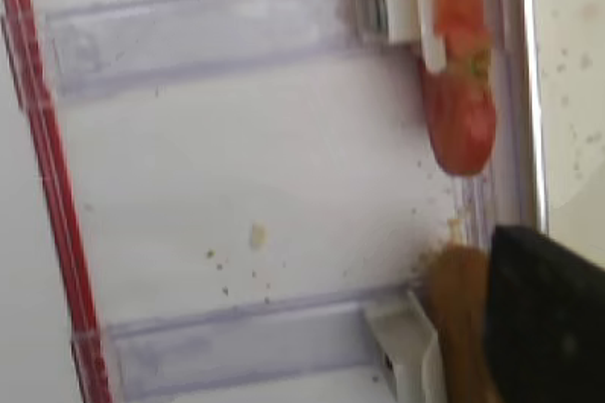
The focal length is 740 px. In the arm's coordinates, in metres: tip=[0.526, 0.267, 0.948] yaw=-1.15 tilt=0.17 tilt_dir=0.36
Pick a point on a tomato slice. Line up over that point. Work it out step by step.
Tomato slice: at (458, 99)
Spot straight below the gripper: (199, 90)
Error right in the picture ≈ 0.085 m
Error up in the picture ≈ 0.005 m
Picture right, in the arm's axes = (cos(yaw), sin(yaw)) = (cos(-1.15), sin(-1.15)) = (0.408, -0.913)
Picture up, in the arm's axes = (-sin(yaw), cos(yaw)) = (0.913, 0.408)
Move = error right · picture right + error up · picture up = 0.085 · (0.408, -0.913) + 0.005 · (0.913, 0.408) = (0.039, -0.076) m
New position = tip + move = (0.526, 0.267) + (0.039, -0.076) = (0.565, 0.191) m
Length of the move = √(0.039² + (-0.076)²) = 0.085 m
Lined up before the move (within 0.02 m)? 0.085 ≥ 0.02, so no
